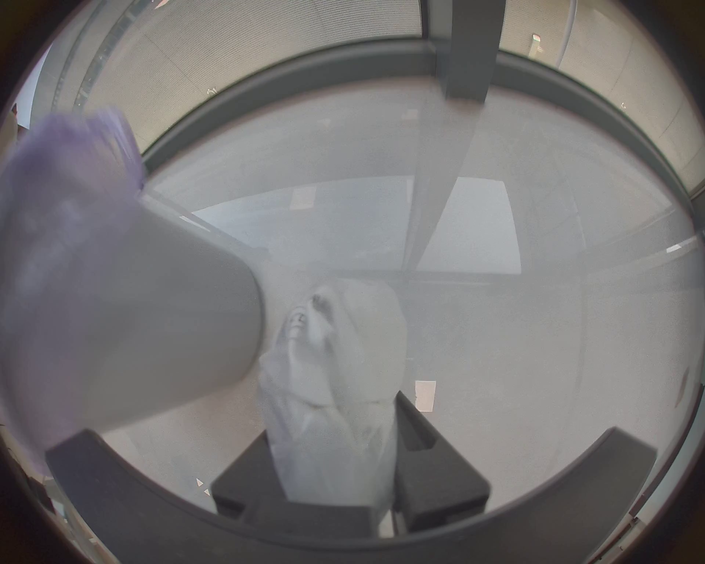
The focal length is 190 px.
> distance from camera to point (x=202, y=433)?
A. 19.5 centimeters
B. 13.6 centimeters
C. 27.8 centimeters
A
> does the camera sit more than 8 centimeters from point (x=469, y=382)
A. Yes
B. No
A
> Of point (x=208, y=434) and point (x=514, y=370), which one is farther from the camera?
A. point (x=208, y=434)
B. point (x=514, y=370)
A
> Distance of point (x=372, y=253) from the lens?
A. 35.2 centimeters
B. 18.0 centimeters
B
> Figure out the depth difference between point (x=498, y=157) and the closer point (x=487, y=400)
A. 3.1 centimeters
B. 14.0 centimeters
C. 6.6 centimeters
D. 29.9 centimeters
A
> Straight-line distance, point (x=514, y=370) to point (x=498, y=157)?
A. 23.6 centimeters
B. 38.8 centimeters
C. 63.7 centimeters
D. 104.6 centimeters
A
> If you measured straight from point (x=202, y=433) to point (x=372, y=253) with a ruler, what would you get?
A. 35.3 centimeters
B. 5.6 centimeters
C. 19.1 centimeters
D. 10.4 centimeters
A
